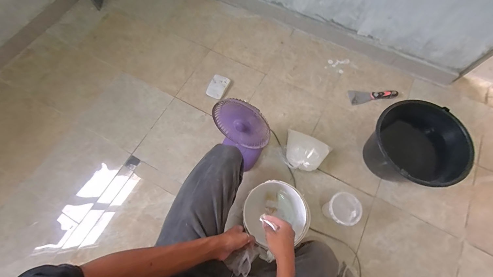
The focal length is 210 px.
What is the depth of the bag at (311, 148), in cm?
80.2
